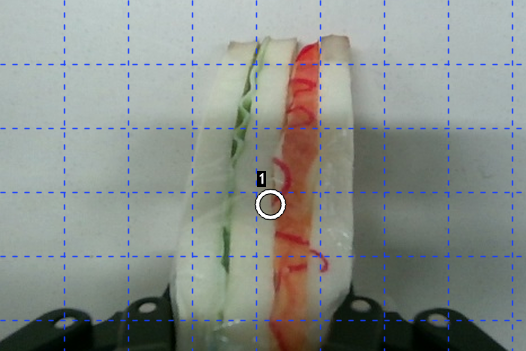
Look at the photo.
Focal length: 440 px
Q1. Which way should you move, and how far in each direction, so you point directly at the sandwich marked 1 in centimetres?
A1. right 0; up 4

